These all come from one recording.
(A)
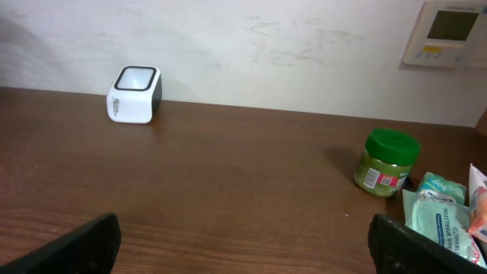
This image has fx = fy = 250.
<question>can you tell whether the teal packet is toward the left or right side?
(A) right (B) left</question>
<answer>A</answer>
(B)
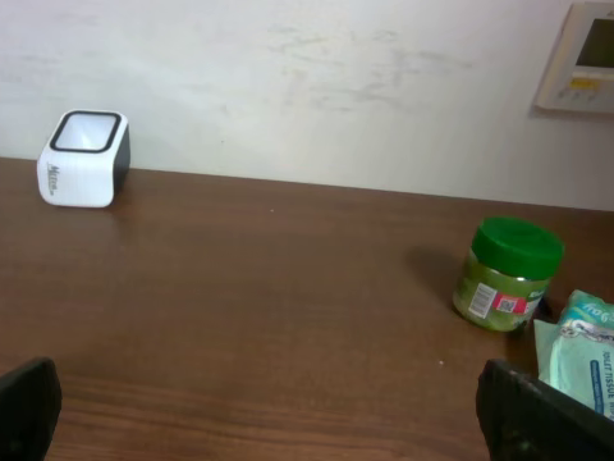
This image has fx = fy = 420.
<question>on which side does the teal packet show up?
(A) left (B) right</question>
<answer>B</answer>
